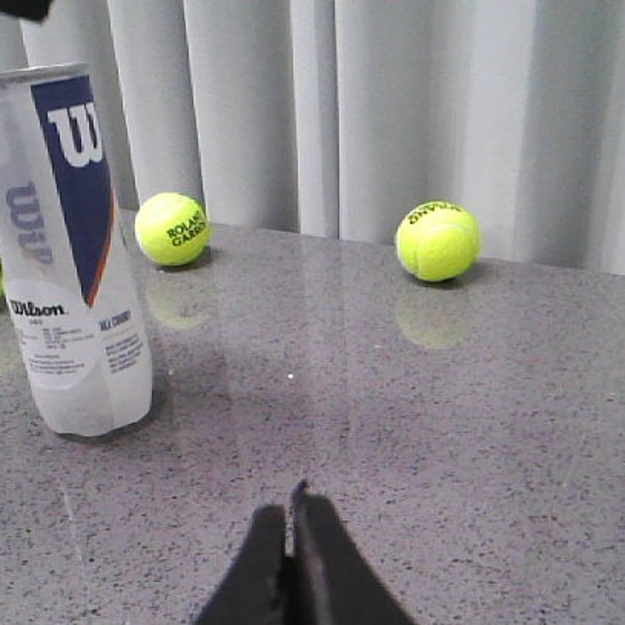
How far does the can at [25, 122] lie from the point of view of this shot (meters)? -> 0.346 m, roughly.
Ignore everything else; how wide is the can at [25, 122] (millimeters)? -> 61 mm
